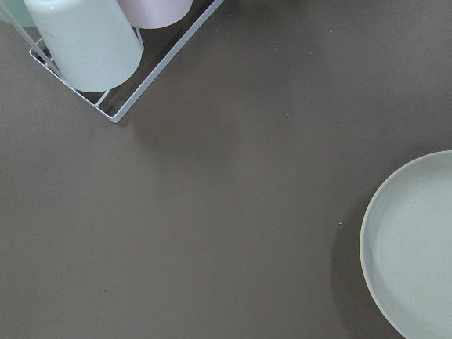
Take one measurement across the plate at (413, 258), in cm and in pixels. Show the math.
True size ≈ 16.1 cm
Edge pixels: (405, 164), (405, 338)
Size in pixels = 338 - 164 = 174 px
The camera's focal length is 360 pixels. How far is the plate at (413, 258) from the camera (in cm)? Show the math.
Depth = focal length · true size / size in pixels = 360 · 16.1 / 174 = 33.3 cm
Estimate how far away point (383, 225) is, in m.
0.362
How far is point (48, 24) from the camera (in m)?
0.260
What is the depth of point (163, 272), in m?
0.370
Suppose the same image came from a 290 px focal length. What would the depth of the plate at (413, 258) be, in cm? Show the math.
Depth = focal length · true size / size in pixels = 290 · 16.1 / 174 = 26.8 cm
